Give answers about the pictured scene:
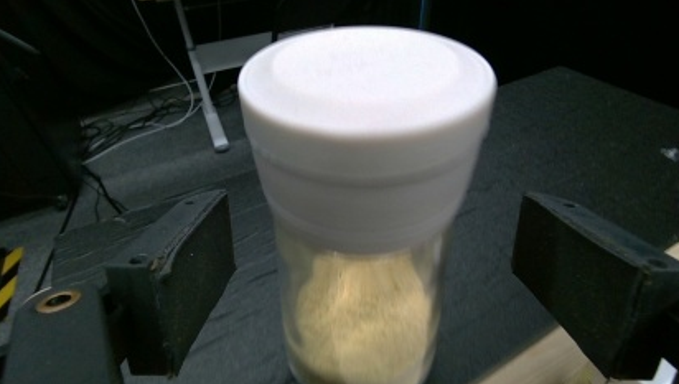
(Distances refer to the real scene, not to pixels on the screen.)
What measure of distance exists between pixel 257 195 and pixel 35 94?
1.952m

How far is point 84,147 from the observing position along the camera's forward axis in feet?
7.007

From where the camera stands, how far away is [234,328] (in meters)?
0.186

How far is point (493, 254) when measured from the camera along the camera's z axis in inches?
7.95

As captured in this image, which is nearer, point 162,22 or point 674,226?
point 674,226

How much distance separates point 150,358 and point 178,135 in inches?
94.96

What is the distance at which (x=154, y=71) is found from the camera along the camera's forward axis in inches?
92.56

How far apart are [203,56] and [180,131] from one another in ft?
1.600

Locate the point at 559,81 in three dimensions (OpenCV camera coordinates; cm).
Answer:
(23.1, -11.6, 37.2)

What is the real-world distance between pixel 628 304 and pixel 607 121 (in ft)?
1.039

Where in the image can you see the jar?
(366, 210)

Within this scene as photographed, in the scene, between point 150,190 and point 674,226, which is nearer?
point 674,226

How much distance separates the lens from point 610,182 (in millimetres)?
246

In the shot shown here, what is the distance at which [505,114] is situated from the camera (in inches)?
12.73

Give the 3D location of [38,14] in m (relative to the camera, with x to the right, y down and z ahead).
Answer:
(-1.634, -0.968, 1.945)

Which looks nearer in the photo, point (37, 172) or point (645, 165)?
point (645, 165)

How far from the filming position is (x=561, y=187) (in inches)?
9.49

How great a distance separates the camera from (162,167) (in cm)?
199.6
